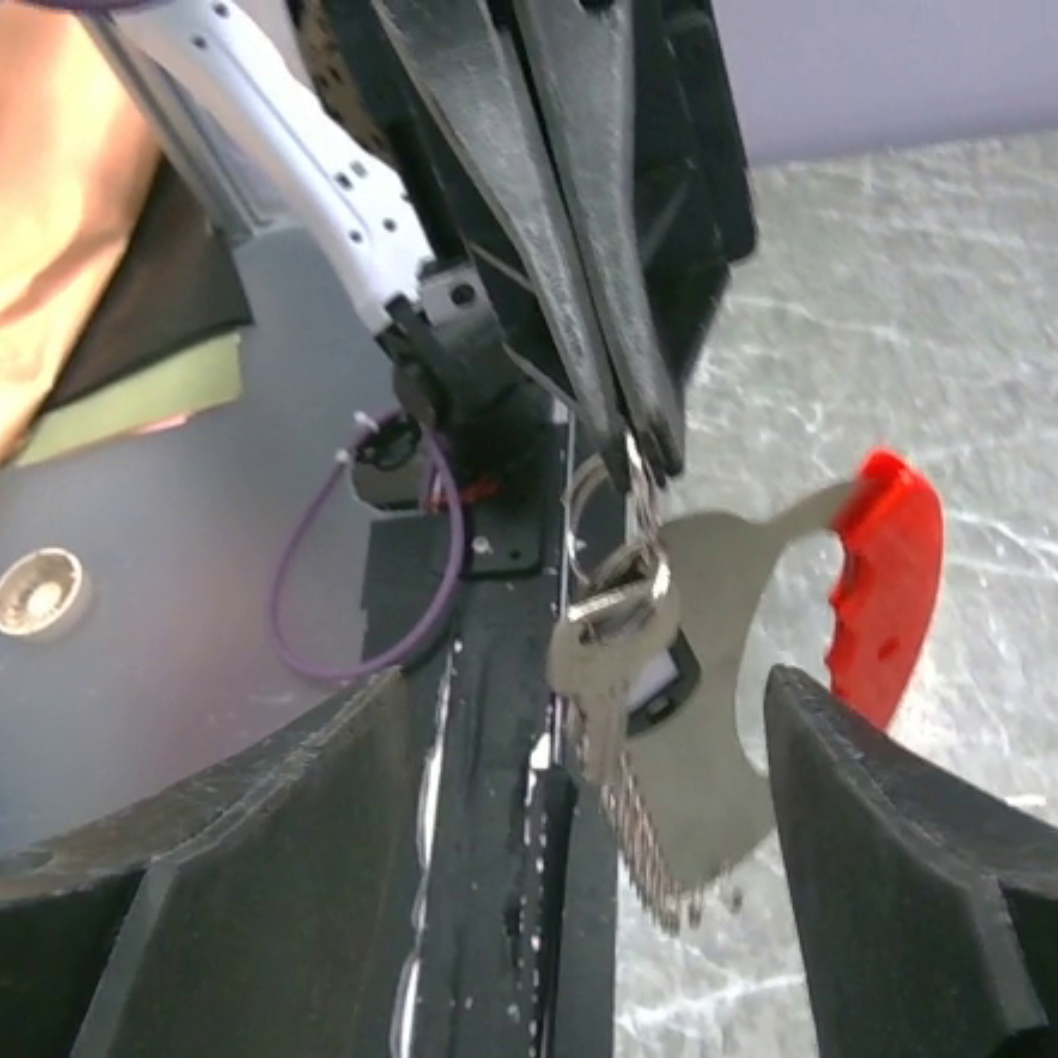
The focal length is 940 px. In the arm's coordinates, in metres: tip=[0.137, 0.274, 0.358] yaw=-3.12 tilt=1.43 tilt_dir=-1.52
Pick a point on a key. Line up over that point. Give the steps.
Key: pixel (616, 628)
Going straight down, the gripper lands at: (614, 753)
Gap right in the image ≈ 0.004 m
Gap up in the image ≈ 0.012 m
Image right, in the arm's axes = (cos(yaw), sin(yaw)) = (cos(-3.12), sin(-3.12)) = (-1.000, -0.022)
Image up, in the arm's axes = (-sin(yaw), cos(yaw)) = (0.022, -1.000)
Move = gap right × image right + gap up × image up = 0.004 × (-1.000, -0.022) + 0.012 × (0.022, -1.000) = (-0.004, -0.012) m
Goal = tip + move = (0.137, 0.274) + (-0.004, -0.012) = (0.133, 0.262) m
Distance to move = √((-0.004)² + (-0.012)²) = 0.013 m
Already lined up (within 0.02 m)? 0.013 < 0.02, so yes
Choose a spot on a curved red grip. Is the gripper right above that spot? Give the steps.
Curved red grip: pixel (889, 527)
Going straight down, the gripper lands at: (614, 753)
Gap right in the image ≈ 0.056 m
Gap up in the image ≈ 0.047 m
Image right, in the arm's axes = (cos(yaw), sin(yaw)) = (cos(-3.12), sin(-3.12)) = (-1.000, -0.022)
Image up, in the arm's axes = (-sin(yaw), cos(yaw)) = (0.022, -1.000)
Move = gap right × image right + gap up × image up = 0.056 × (-1.000, -0.022) + 0.047 × (0.022, -1.000) = (-0.055, -0.048) m
Goal = tip + move = (0.137, 0.274) + (-0.055, -0.048) = (0.082, 0.226) m
Distance to move = √((-0.055)² + (-0.048)²) = 0.073 m
Lined up (within 0.02 m)? 0.073 ≥ 0.02, so no
